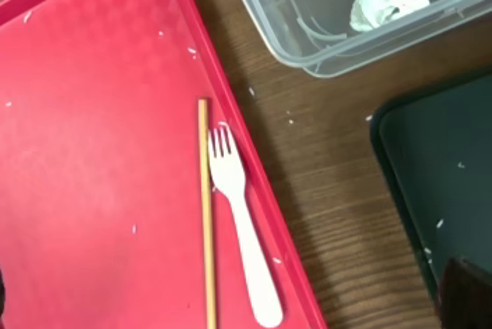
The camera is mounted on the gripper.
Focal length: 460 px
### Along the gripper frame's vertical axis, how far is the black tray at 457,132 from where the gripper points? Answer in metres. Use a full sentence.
The up/down offset of the black tray at 457,132 from the tool axis, in the end effector's frame, is 0.076 metres down.

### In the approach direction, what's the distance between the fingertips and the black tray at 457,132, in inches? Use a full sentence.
Counting only the direction the gripper points, the black tray at 457,132 is ahead of the jaw tips by 8.5 inches.

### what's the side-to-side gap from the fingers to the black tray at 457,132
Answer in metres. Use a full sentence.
The lateral shift required before the jaws line up with the black tray at 457,132 is 0.168 metres right.

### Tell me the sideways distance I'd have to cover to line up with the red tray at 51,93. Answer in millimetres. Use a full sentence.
Centering the tool tip on the red tray at 51,93 calls for a sideways translation of 151 millimetres left.

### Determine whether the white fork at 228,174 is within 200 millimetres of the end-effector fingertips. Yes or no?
No

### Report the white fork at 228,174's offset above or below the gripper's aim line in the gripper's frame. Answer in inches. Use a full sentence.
The TCP, moving up or down in the gripper's own frame to center on the white fork at 228,174, needs to go 4.7 inches down.

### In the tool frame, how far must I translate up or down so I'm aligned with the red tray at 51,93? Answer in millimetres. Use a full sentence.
The TCP, moving up or down in the gripper's frame to center on the red tray at 51,93, needs to go 81 millimetres down.

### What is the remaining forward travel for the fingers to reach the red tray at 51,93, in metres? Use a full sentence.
Measured along the approach axis, the fingertips are short of the red tray at 51,93 by 0.298 metres.

